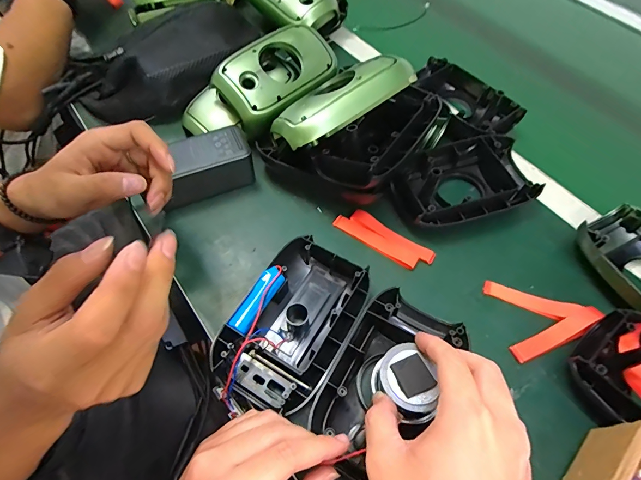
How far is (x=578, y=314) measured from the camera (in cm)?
36.5

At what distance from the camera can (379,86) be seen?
389 mm

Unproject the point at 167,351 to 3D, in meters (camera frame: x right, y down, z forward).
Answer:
(-0.216, 0.157, 0.500)

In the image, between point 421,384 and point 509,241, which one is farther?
point 509,241

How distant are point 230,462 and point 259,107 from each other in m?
0.363

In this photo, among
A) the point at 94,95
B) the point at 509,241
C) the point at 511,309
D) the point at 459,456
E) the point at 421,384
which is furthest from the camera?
the point at 94,95

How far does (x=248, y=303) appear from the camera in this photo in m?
0.328

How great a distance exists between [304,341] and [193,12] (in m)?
0.482

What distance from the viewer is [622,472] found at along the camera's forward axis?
9.78 inches

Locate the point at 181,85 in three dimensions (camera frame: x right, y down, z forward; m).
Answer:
(-0.185, -0.204, 0.488)

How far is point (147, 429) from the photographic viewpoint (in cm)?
46.2

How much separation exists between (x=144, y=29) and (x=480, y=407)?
60.4 centimetres

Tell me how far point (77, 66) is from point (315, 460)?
58.1 cm

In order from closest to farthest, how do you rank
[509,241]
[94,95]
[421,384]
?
[421,384] < [509,241] < [94,95]

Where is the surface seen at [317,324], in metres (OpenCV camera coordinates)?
(-0.003, 0.081, 0.350)

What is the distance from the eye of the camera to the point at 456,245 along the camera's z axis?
0.416 m

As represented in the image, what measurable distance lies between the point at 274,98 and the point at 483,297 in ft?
1.047

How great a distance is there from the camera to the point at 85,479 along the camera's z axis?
0.397 m

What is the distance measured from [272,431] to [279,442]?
0.034 ft

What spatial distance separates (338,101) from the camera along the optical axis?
0.383 m

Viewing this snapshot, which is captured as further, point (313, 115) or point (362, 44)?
point (362, 44)

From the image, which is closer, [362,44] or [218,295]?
[218,295]

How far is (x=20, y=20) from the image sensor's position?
0.491m
